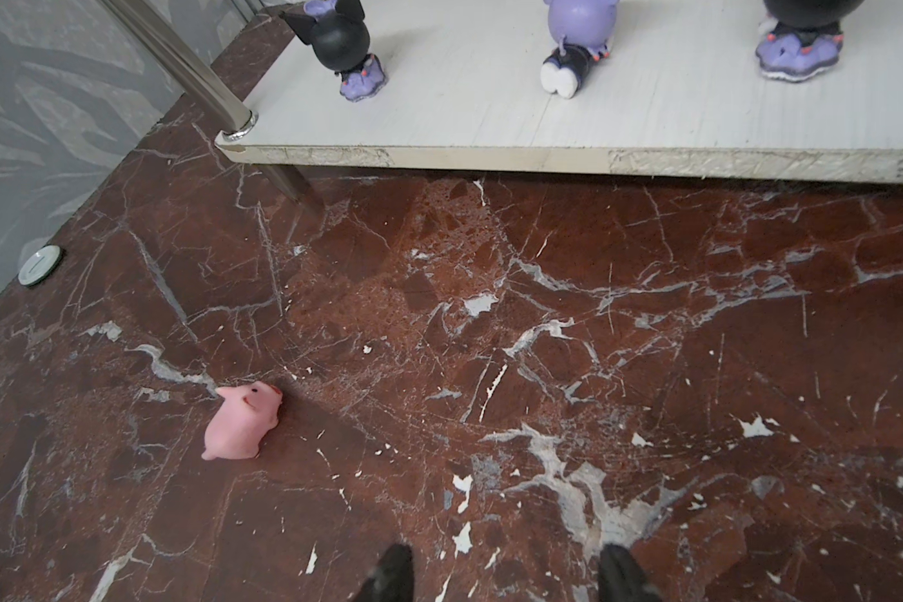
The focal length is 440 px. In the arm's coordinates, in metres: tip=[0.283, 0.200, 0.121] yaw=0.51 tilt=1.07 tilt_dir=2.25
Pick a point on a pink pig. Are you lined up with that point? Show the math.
Pink pig: at (242, 421)
Where the gripper would land, going straight down: (582, 594)
Gap right in the picture ≈ -0.184 m
Gap up in the picture ≈ 0.080 m
Picture right, in the arm's axes = (cos(yaw), sin(yaw)) = (cos(0.51), sin(0.51)) = (0.873, 0.488)
Picture up, in the arm's axes = (-sin(yaw), cos(yaw)) = (-0.488, 0.873)
Move = gap right · picture right + gap up · picture up = -0.184 · (0.873, 0.488) + 0.080 · (-0.488, 0.873) = (-0.200, -0.020) m
Target = tip + move = (0.283, 0.200) + (-0.200, -0.020) = (0.083, 0.180) m
Distance to move = √((-0.200)² + (-0.020)²) = 0.201 m
Lined up (within 0.02 m)? 0.201 ≥ 0.02, so no
